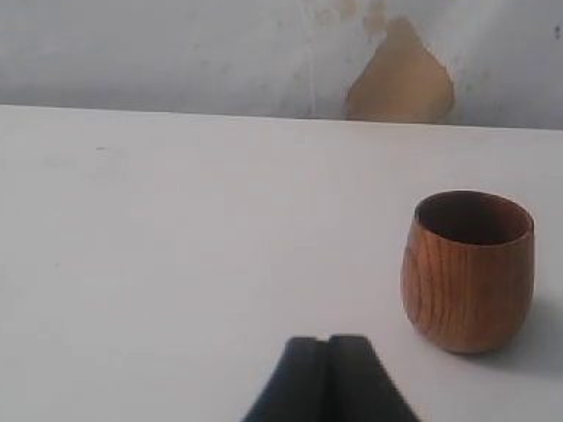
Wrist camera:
how far away is the surface at (x=147, y=63) from the camera in this shot
(in centimetres) A rough figure will do.
It's 76cm away.

Determine whether the surface at (x=504, y=239) or the surface at (x=79, y=70) is closer to the camera.
The surface at (x=504, y=239) sits closer.

please estimate depth for the wooden cup at (x=467, y=269)
(in centimetres) A rough figure will do.
38cm.

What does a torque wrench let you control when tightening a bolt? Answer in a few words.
How tightly it is turned

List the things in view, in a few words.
Wooden cup, white surface, stained wall, dark gripper

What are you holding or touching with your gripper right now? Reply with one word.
Nothing

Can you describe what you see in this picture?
A brown wooden cup stands on the right side of a plain white surface, with a pale, stained wall behind it and a dark gripper at the bottom edge.

does the surface at (x=236, y=67) exceed 110cm in distance from the camera
no

